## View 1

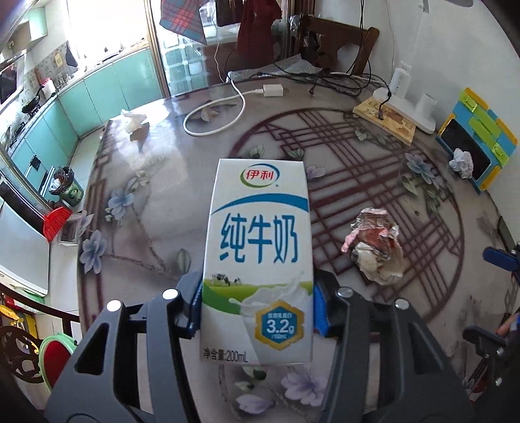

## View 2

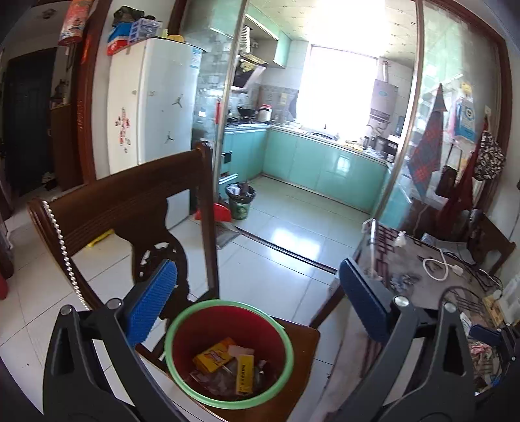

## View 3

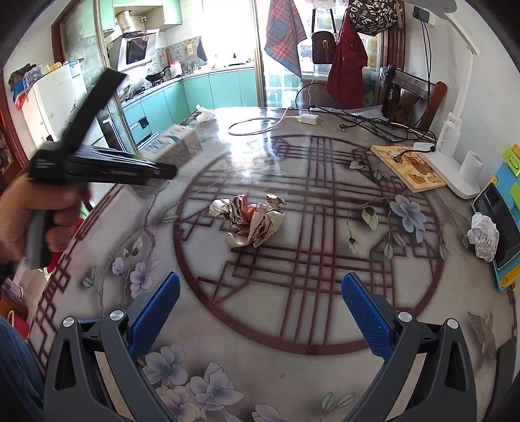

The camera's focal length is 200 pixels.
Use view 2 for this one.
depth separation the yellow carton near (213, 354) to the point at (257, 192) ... 83 in
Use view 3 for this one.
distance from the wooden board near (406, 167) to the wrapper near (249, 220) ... 14 in
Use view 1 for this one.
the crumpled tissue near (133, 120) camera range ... 13 in
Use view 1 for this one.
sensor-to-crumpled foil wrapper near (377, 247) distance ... 6 in
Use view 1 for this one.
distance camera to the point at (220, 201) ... 4 in
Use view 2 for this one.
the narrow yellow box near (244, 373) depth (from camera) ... 14 in
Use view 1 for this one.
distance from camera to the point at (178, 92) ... 34 in
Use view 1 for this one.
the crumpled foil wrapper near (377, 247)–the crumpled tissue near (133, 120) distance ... 19 in
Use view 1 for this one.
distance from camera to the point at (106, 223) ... 9 in
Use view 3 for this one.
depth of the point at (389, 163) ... 13 in
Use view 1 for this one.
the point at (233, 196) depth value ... 4 in
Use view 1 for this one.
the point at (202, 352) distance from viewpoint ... 3 in
